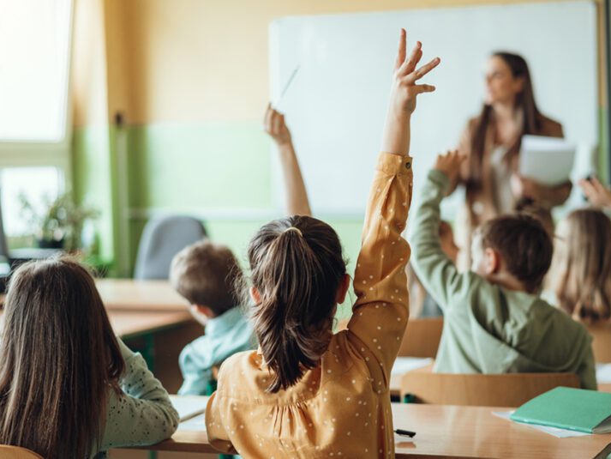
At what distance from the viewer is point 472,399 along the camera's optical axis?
7.53 feet

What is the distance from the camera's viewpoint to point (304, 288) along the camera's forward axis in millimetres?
1625

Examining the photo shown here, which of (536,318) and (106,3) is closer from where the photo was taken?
(536,318)

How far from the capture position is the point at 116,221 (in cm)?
599

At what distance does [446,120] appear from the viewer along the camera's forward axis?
17.2 ft

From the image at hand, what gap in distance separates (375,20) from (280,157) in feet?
10.0

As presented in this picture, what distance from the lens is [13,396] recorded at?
1.86 m

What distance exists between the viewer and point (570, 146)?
14.6 ft

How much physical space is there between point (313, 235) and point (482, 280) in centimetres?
88

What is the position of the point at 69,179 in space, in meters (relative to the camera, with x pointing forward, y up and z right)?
(6.01, 0.30, -1.40)

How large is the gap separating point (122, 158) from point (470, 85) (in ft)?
7.00

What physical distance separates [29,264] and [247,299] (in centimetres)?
45

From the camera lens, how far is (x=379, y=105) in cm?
542

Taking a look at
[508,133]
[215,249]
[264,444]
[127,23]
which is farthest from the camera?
[127,23]

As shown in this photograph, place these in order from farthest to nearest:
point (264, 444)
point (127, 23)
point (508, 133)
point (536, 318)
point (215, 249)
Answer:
point (127, 23) → point (508, 133) → point (215, 249) → point (536, 318) → point (264, 444)

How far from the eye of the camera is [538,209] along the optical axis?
4112 millimetres

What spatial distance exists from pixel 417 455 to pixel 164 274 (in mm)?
3571

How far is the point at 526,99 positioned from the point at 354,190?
3.47 feet

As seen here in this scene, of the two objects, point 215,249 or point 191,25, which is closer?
point 215,249

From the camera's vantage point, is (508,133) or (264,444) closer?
(264,444)

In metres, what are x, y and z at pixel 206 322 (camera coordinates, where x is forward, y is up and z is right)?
(2.92, -0.27, -0.29)

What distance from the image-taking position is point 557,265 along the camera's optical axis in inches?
125

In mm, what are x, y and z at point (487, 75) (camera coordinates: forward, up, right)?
(5114, 791, 931)
